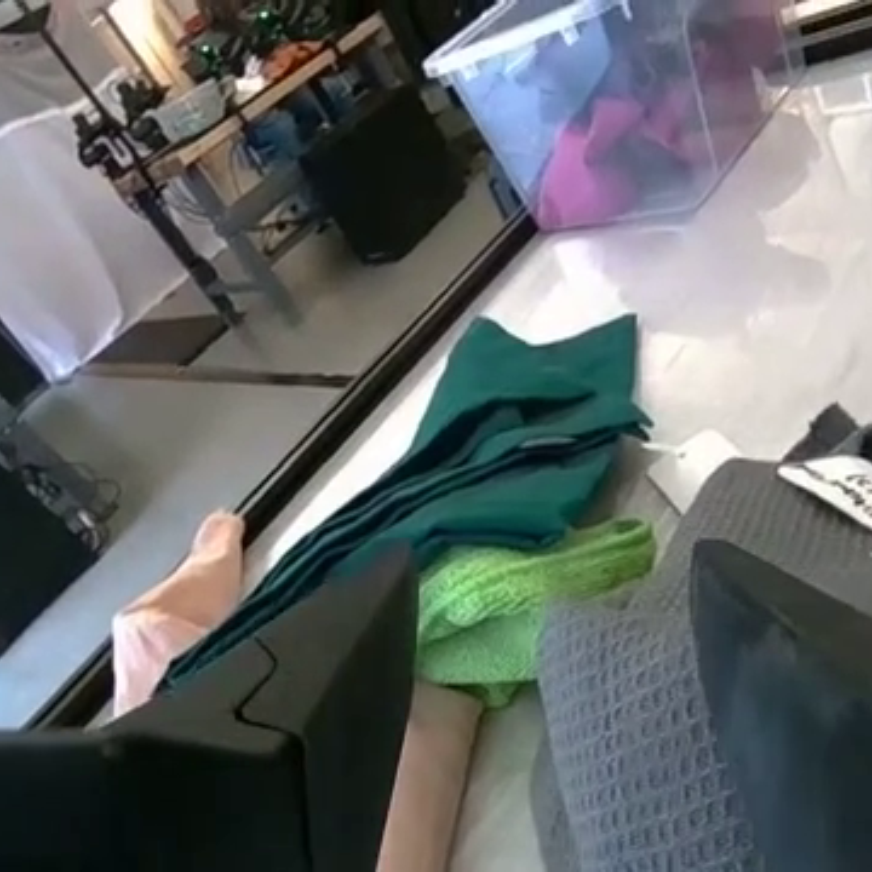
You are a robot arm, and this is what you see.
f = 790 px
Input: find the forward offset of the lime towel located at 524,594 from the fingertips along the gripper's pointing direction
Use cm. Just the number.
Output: 11.4
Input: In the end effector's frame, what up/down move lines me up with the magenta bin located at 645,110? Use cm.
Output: up by 8.4
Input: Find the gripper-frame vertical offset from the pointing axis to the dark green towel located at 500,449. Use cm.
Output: down by 5.5
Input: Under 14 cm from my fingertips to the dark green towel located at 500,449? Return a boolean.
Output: False
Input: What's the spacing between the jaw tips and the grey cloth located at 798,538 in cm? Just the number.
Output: 12.0
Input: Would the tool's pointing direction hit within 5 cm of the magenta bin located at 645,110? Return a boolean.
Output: False
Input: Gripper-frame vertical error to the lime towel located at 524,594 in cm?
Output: down by 7.0
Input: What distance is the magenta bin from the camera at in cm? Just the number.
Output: 48.5
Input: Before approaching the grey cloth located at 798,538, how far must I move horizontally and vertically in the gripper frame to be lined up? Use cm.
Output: right by 7.0; down by 3.9
